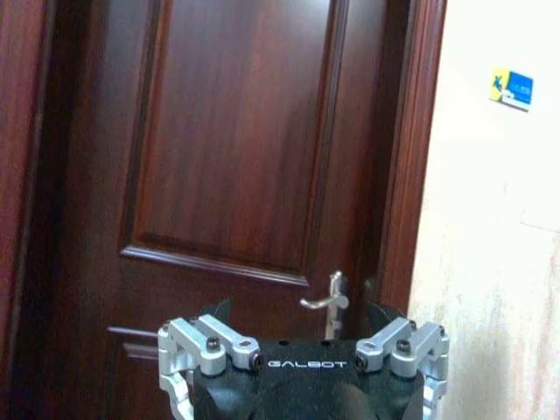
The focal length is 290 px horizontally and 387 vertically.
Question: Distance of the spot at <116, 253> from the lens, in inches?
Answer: ~23.9 inches

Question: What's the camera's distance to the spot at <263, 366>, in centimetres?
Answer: ~12.6 centimetres

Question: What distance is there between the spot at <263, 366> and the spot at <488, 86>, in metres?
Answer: ~0.786 metres

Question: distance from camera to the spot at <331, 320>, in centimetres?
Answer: ~69.2 centimetres

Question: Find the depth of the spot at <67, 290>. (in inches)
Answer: ~23.1 inches

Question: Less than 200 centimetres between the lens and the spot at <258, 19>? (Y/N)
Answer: Y

